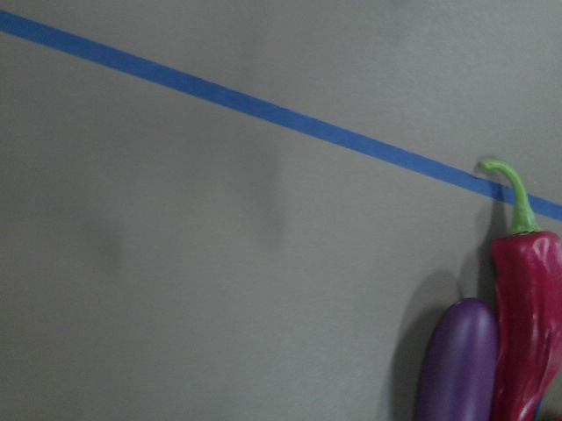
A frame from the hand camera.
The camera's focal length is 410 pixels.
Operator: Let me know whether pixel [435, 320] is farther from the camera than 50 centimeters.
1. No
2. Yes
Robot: 1.
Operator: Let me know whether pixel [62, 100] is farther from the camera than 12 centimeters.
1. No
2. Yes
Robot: 2.
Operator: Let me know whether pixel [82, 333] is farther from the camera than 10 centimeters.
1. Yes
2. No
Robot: 1.
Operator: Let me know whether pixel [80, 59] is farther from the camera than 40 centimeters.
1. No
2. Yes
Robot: 1.
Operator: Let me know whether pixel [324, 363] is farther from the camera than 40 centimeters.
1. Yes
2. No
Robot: 2.
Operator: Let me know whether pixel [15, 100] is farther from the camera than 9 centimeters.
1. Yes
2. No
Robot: 1.
